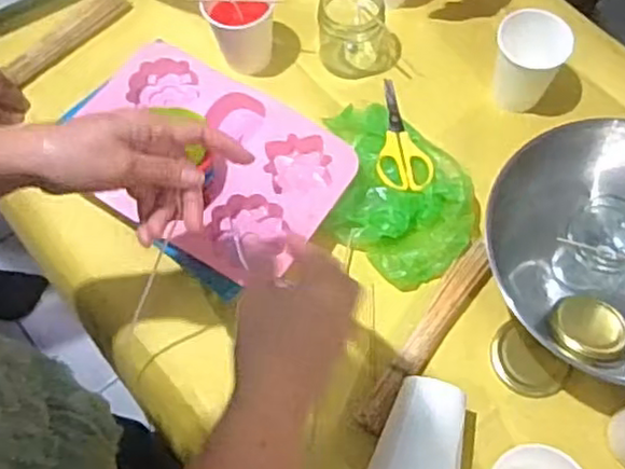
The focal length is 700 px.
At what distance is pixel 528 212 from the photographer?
63.3 cm

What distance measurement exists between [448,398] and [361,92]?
335mm

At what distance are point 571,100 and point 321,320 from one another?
443 mm

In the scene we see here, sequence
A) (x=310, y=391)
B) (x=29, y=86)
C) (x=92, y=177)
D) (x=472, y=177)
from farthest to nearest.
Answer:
(x=29, y=86)
(x=472, y=177)
(x=92, y=177)
(x=310, y=391)

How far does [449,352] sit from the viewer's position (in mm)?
615

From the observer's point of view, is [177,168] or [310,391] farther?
[177,168]

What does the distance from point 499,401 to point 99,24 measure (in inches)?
22.32

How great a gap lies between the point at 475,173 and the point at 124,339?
1.193 feet

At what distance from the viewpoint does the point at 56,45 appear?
2.457 ft

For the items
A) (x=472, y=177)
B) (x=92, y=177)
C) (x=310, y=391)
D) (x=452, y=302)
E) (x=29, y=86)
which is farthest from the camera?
(x=29, y=86)

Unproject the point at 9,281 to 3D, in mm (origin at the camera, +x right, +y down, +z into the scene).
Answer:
(-510, 79, 1217)

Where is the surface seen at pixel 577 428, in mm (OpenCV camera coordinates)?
(225, 165, 586)

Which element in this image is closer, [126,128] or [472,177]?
[126,128]

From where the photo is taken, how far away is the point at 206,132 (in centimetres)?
48.2

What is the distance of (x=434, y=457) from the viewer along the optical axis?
531 mm

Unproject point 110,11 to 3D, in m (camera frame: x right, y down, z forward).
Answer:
(-0.219, -0.244, 0.772)

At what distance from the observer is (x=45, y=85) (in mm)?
754

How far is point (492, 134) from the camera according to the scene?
0.691 meters

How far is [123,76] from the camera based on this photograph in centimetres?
67.8

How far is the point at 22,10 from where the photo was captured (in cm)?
75.8

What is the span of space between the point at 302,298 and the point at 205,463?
108 mm

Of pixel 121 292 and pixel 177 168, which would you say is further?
pixel 121 292

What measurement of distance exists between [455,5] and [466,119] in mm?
155
